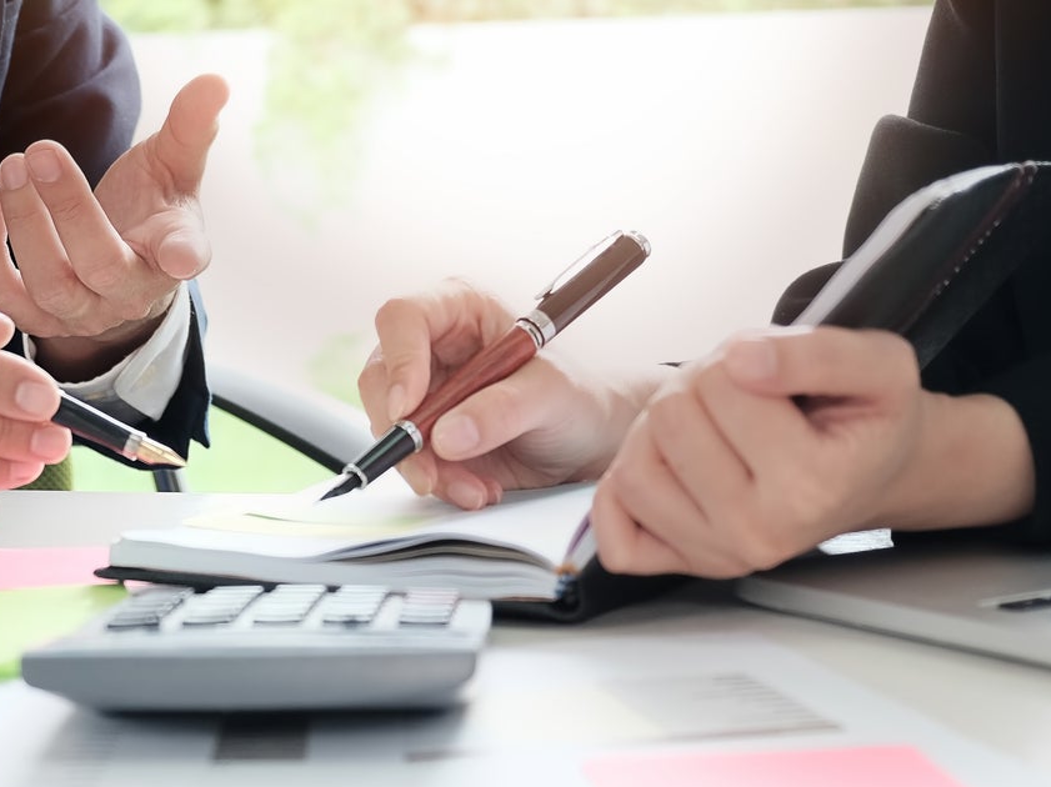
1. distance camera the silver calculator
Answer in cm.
~43.4 centimeters
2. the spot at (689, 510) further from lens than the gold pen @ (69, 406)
No
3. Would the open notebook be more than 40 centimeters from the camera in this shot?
Yes
